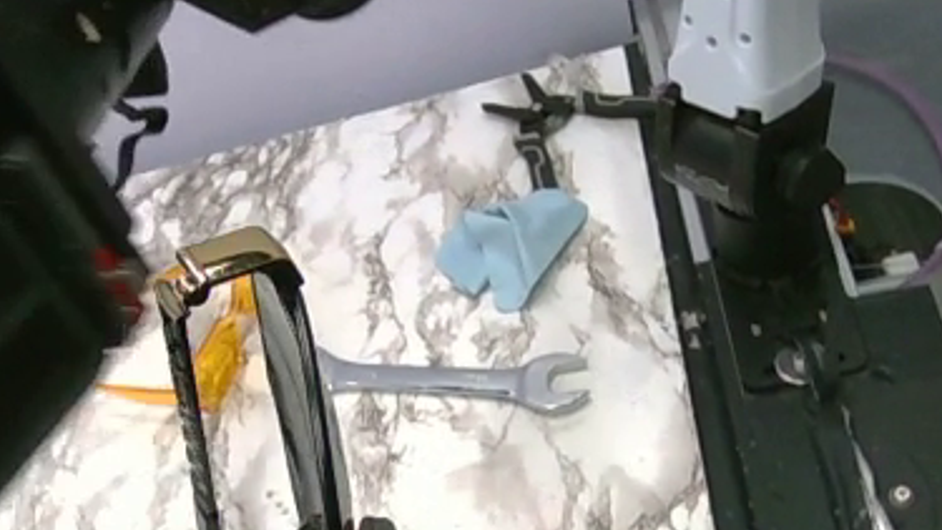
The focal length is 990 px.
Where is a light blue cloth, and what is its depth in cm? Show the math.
Position in the image: (501, 247)
Edge pixels: (471, 291), (543, 189)
Apparent size = √((543 - 471)² + (291 - 189)²) = 125 px
Real size ≈ 9.3 cm
Depth = focal length × real size / apparent size = 990 × 9.3 / 125 = 73.7 cm
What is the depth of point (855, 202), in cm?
62.8
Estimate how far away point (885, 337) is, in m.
0.565
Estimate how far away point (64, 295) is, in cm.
21.5
